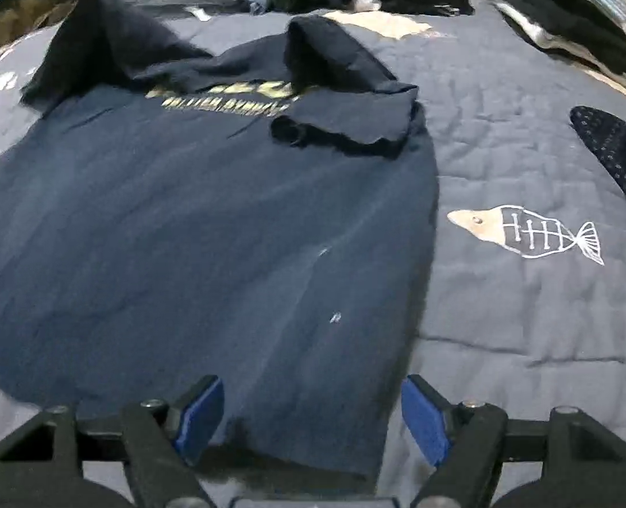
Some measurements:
In the comparison between point (361, 17) and the navy T-shirt at pixel (181, 241), the closer to the camera is the navy T-shirt at pixel (181, 241).
The range from the camera to point (396, 227) is 30.2 centimetres.
Measured point to point, the navy T-shirt at pixel (181, 241) and the grey-blue bedspread at pixel (518, 311) are 23.2 centimetres apart.
The z-distance from the camera to the grey-blue bedspread at pixel (518, 311) is 25.3 centimetres.
The camera sees point (476, 325) at a depth of 24.7 centimetres.
Comparing how far point (335, 330) and point (498, 423) are from the camera, the farther is point (335, 330).
As far as I can tell, point (103, 327) is 23.3 centimetres from the camera.
The distance from the camera to point (340, 159) is 36.5 centimetres.
